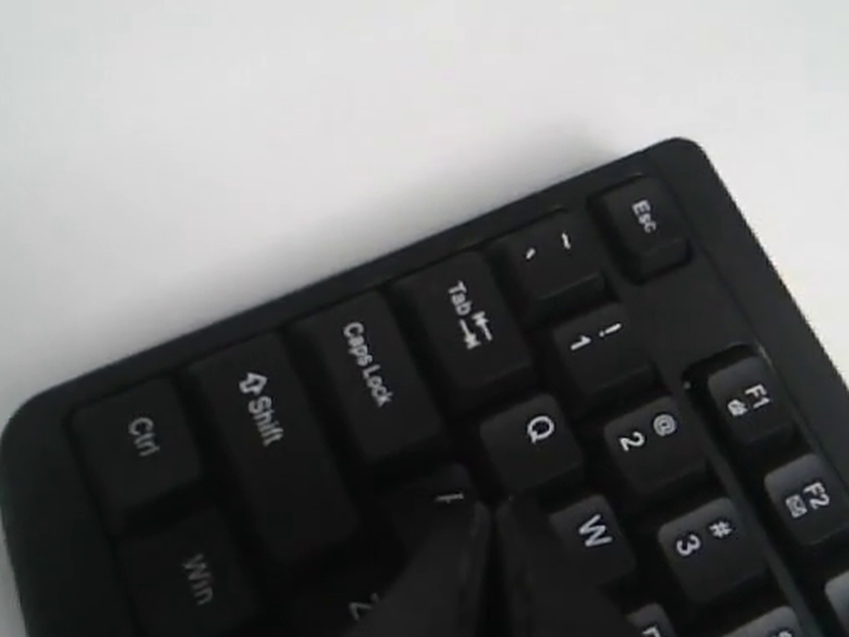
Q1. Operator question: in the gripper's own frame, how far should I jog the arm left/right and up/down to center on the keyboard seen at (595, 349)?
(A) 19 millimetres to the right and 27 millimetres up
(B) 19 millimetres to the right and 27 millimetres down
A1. A

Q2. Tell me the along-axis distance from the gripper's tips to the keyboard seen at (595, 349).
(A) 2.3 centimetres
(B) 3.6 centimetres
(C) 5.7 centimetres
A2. B

